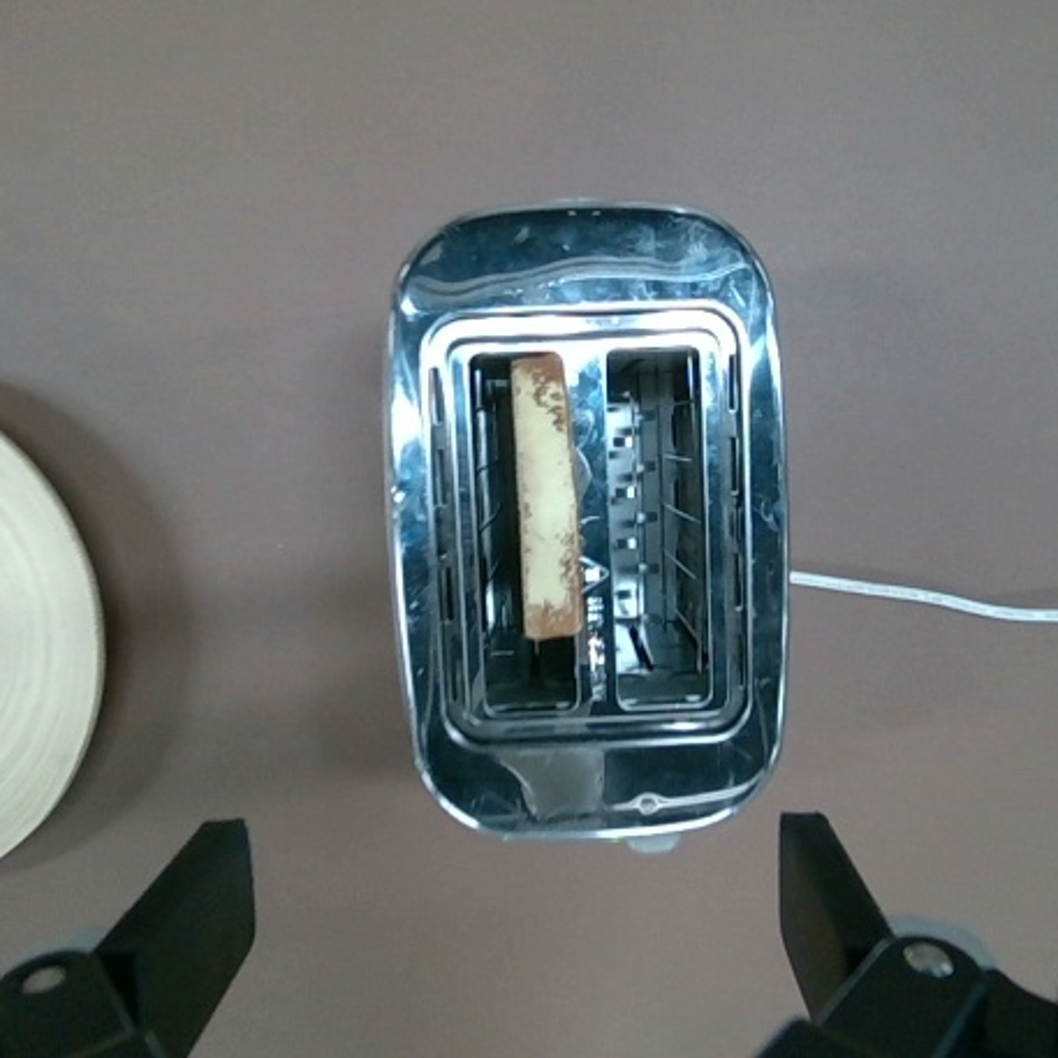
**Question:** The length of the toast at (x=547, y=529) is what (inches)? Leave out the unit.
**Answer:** 4.1

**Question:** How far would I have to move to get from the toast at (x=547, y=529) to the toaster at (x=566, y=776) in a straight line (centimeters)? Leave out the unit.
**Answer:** 10.3

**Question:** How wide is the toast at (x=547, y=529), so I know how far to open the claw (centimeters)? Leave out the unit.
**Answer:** 2.1

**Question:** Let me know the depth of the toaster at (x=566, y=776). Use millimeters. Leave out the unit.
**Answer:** 352

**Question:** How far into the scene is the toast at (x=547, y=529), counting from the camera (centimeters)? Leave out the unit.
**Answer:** 32.3

